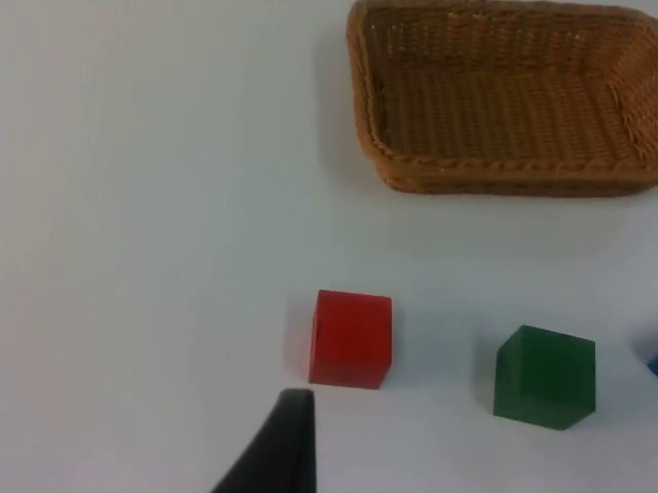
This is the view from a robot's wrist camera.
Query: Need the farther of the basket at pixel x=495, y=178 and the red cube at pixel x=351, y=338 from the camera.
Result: The basket is more distant.
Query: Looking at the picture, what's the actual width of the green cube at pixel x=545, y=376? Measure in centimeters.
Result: Around 6.8cm across.
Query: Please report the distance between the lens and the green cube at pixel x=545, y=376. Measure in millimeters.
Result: 405mm or so.
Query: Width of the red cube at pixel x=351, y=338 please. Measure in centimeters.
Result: I'd say 5.2cm.
